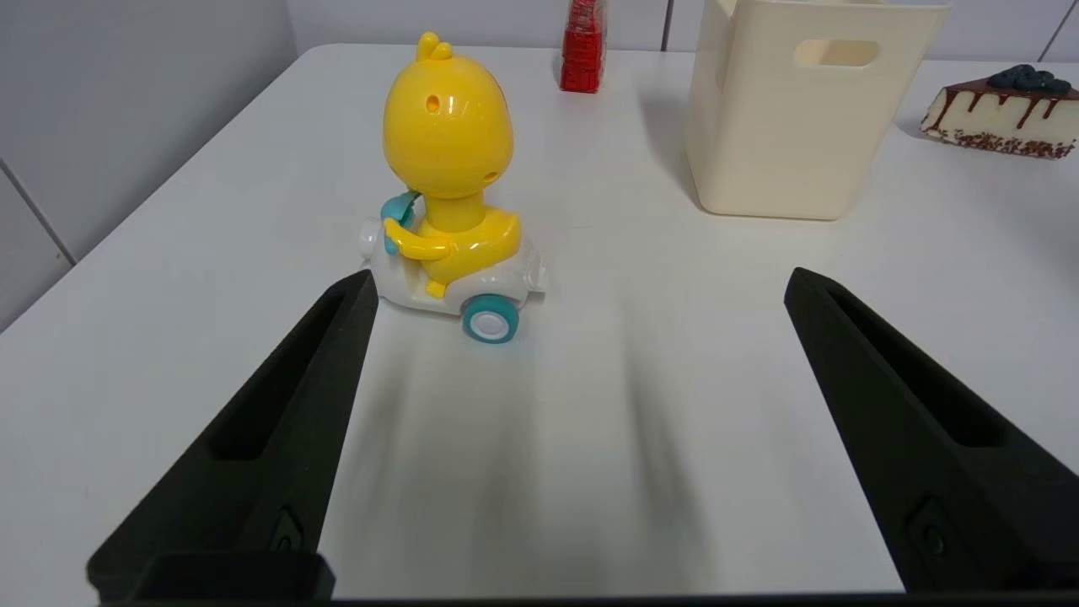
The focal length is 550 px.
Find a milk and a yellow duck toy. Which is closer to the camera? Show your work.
Milk: at (582, 46), depth ≈ 46.5 cm
Yellow duck toy: at (446, 186), depth ≈ 21.5 cm
Depths: 21.5 < 46.5
Closer to the camera: yellow duck toy
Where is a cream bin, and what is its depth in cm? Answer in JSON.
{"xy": [801, 126], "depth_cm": 29.4}
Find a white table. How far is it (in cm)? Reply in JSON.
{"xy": [168, 252], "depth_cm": 29.9}
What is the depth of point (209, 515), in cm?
6.5
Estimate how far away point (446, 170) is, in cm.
20.8
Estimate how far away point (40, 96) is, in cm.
28.2
